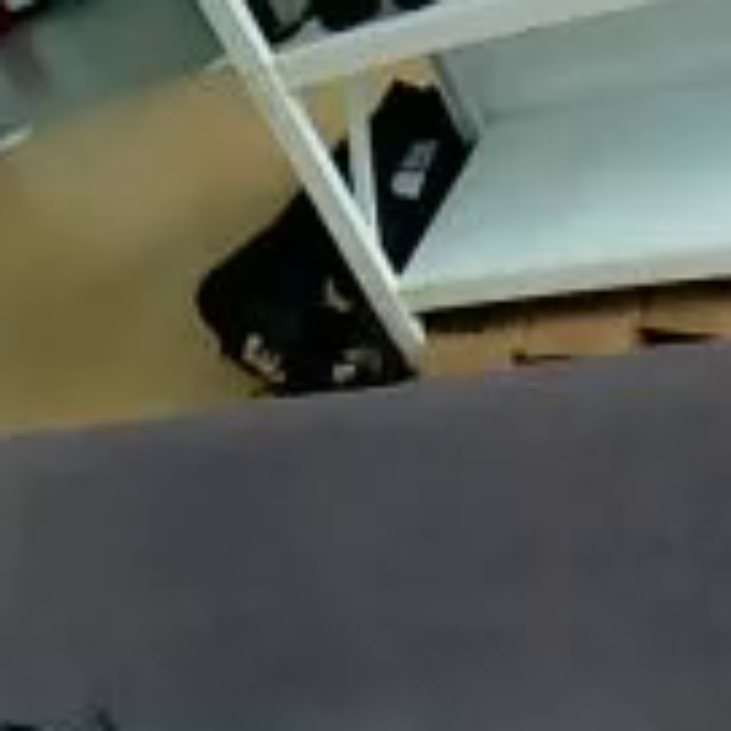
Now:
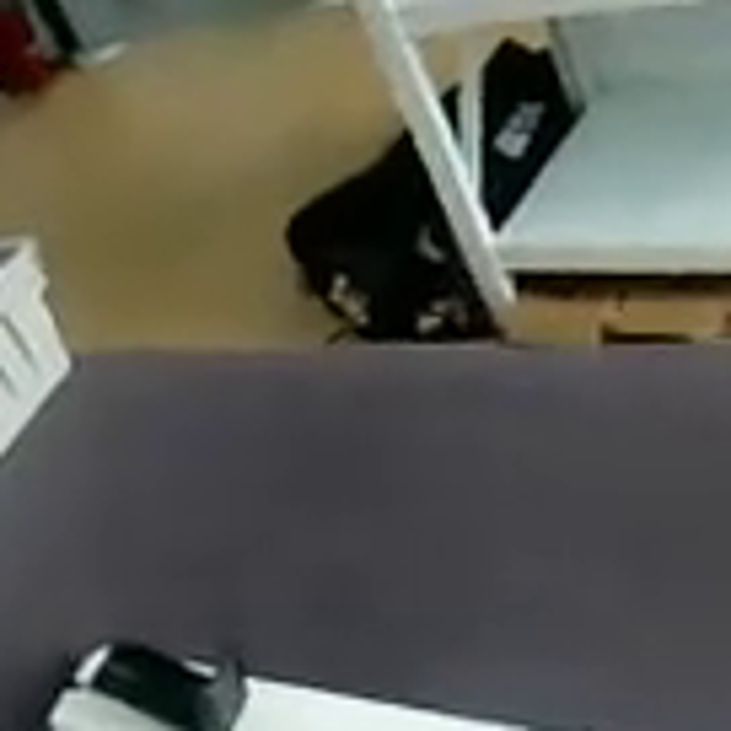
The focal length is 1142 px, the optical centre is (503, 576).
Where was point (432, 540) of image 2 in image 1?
[297, 584]
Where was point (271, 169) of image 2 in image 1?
[178, 238]
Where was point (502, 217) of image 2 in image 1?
[403, 259]
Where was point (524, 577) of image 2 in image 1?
[384, 611]
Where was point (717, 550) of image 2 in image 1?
[569, 560]
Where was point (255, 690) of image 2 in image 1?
out of view
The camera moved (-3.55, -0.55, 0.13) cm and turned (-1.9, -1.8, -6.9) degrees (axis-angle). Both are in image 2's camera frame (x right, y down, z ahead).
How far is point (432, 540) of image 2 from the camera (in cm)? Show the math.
Same point in image 1: (297, 584)
Lens distortion: small
Without the rotation = (297, 584) rotated by (1.9, 1.8, 6.9) degrees = (336, 524)
Disparity in x = 336 - 432 = -96 px
Pixels from centre = 336 - 503 = -167 px
Depth = (focal length · move right - pixels from centre · move ahead) / disparity = (1142 · (-3.55) - (-167) · 0.13) / (-96) = (-4054.1 - (-21.71)) / (-96) = -4032.39 / (-96) = 42.0 cm
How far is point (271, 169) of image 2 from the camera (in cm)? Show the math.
Same point in image 1: (178, 238)
Lens distortion: too large to triangulate
Depth ≈ 255.4 cm
